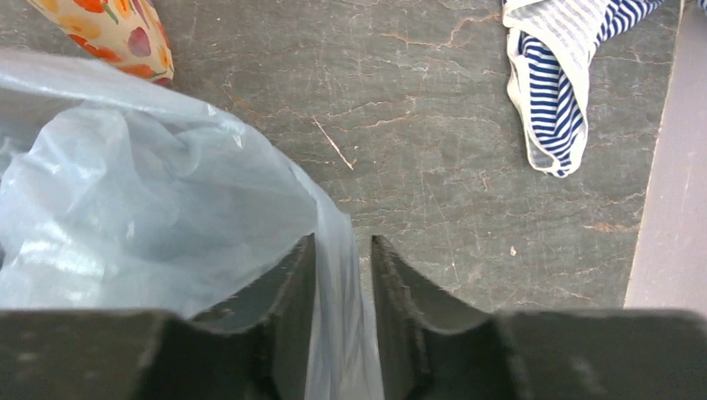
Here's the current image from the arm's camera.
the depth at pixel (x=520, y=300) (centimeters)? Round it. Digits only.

42

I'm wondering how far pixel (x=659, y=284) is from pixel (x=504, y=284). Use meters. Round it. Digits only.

0.19

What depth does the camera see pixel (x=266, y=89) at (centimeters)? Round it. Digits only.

39

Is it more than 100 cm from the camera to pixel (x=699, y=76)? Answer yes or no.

No.

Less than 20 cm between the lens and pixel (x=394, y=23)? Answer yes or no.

No.

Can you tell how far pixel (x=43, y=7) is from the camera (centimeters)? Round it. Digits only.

21

